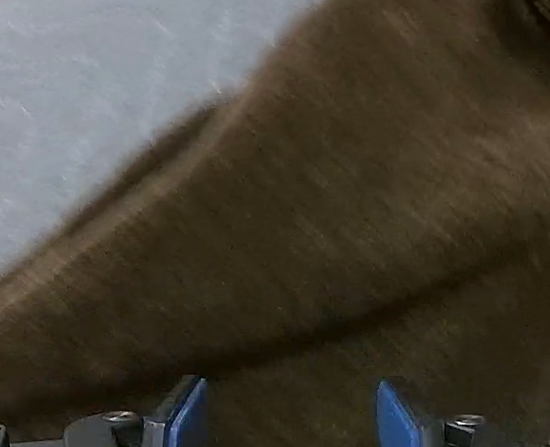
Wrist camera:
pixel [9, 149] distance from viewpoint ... 13.0 in.
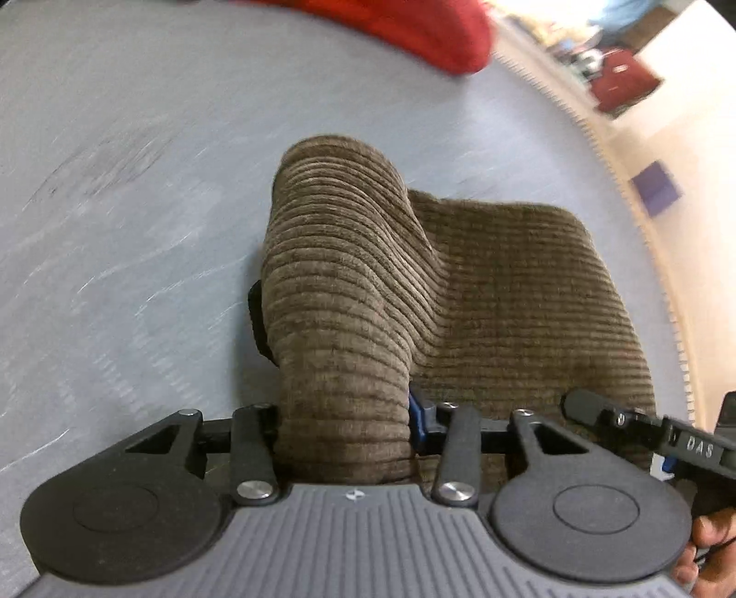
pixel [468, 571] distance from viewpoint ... 1.6 in.
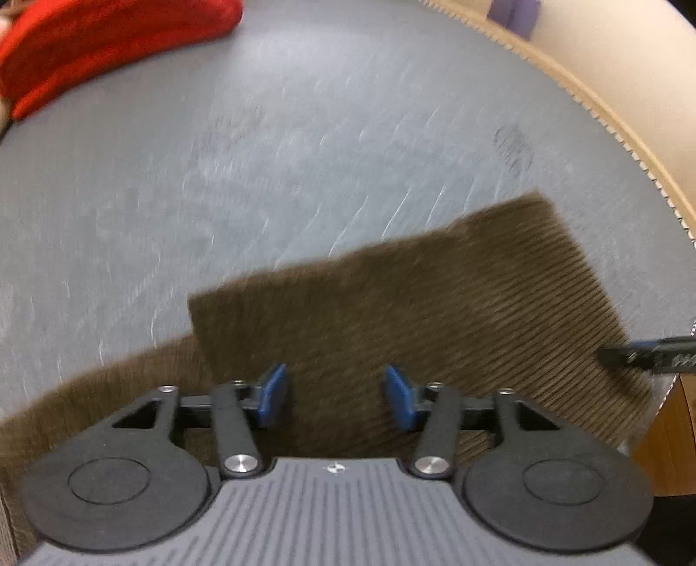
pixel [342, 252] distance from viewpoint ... 11.3 in.
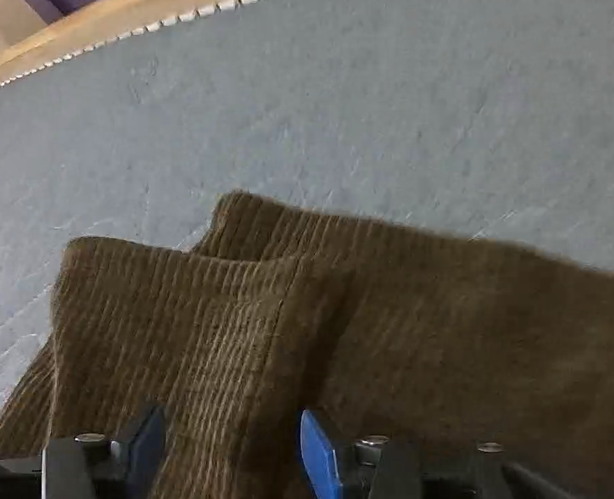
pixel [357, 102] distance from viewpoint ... 13.8 in.
